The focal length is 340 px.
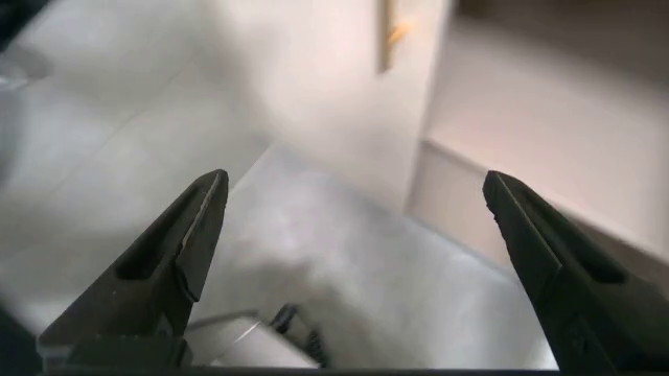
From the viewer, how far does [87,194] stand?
62.2 centimetres

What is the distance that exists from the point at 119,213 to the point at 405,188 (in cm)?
58.0

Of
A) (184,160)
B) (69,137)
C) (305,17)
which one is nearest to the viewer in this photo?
(305,17)

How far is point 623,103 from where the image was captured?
0.465 metres

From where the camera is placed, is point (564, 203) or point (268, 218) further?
point (268, 218)

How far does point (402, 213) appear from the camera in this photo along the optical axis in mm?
771

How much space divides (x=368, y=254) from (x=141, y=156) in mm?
524

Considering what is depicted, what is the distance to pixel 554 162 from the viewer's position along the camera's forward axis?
0.454 m

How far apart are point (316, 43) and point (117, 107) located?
1.249 ft

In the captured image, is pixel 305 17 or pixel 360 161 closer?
pixel 305 17

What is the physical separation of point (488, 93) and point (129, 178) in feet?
2.184

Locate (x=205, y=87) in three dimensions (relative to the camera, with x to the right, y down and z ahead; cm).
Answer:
(-26.1, -20.5, 69.2)

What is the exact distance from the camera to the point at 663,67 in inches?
18.46

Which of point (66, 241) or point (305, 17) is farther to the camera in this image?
point (66, 241)

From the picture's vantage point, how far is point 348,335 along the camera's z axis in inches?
29.92

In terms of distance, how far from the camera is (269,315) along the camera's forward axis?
0.815 meters

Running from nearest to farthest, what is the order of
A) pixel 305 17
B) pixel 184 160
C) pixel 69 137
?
pixel 305 17
pixel 69 137
pixel 184 160

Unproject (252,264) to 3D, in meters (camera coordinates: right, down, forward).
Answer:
(-0.206, 0.196, 0.865)

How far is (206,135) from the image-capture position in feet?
2.501

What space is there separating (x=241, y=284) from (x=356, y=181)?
0.395 meters

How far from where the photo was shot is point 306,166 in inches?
35.51

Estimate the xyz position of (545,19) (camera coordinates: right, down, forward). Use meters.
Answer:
(0.326, -0.260, 0.519)

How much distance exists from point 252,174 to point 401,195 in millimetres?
445
